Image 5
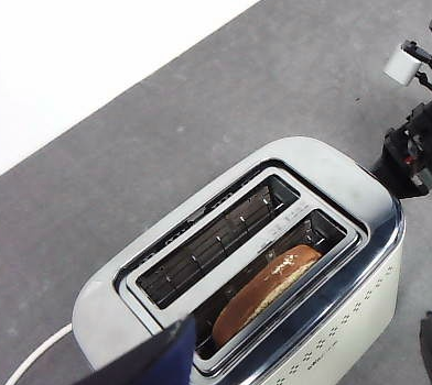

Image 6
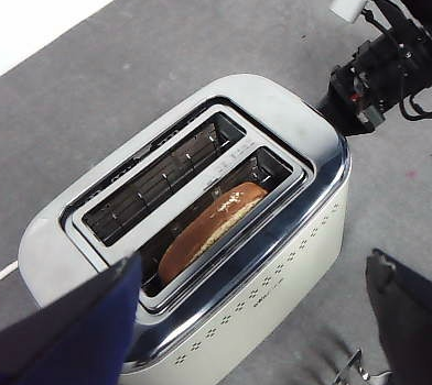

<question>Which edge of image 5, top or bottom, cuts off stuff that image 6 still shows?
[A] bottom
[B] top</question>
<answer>[A] bottom</answer>
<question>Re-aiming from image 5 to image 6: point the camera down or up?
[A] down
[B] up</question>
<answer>[A] down</answer>
